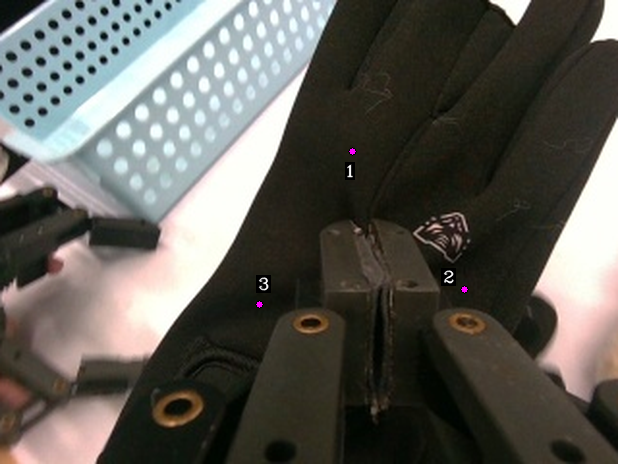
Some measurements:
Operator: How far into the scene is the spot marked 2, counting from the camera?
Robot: ~12.0 cm
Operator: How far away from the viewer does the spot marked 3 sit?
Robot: ~12.9 cm
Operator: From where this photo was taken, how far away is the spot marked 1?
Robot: ~12.0 cm
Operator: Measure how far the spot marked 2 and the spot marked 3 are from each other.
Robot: ~6.1 cm
